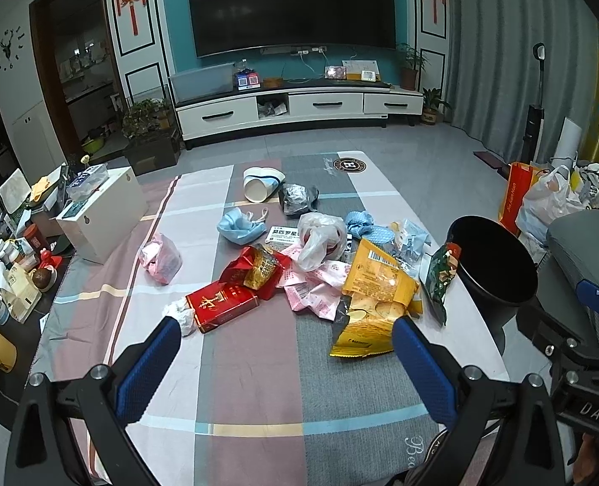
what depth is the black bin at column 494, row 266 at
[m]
I'd say 0.466 metres.
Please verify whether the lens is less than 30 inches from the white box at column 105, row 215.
Yes
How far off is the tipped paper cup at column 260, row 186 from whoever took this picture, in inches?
Maybe 19.4 inches.
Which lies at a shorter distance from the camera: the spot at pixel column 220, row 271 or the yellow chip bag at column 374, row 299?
The yellow chip bag at column 374, row 299 is the nearer one.
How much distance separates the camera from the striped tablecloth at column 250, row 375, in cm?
It's 27.2 centimetres away.
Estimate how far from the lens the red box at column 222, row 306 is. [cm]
Roughly 31.9 centimetres from the viewpoint.
